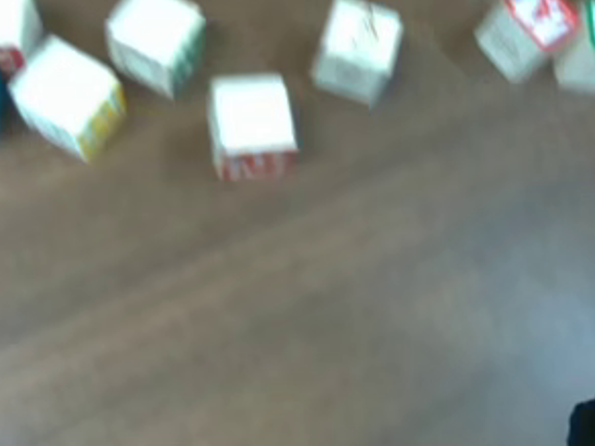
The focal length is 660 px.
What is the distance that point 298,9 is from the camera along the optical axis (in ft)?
1.067

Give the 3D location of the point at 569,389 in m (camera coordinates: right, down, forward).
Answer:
(0.114, 0.070, 0.285)

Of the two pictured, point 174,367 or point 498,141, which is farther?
point 498,141

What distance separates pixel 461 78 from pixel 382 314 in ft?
0.418

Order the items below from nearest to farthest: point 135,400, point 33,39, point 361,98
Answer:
point 135,400 < point 33,39 < point 361,98

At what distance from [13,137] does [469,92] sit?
0.214 meters

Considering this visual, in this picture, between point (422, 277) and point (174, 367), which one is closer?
point (174, 367)

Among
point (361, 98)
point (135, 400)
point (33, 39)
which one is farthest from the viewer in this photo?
point (361, 98)

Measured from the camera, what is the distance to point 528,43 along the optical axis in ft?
1.026

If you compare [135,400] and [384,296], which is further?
[384,296]

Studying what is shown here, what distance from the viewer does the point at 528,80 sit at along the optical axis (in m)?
0.334

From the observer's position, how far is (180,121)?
0.295m

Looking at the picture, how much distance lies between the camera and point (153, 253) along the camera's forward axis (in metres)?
0.274

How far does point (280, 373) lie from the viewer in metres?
0.267

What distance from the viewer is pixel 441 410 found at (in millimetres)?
273

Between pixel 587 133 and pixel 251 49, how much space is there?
0.170 meters

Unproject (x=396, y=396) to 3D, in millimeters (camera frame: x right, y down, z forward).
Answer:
(40, 70, 272)

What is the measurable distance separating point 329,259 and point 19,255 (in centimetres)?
12.8

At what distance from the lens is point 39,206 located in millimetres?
272

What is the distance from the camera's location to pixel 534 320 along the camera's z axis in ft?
0.959

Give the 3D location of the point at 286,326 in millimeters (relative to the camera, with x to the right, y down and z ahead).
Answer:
(-5, 42, 274)

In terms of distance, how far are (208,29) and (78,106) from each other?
0.277 ft

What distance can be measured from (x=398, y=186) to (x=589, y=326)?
0.339ft
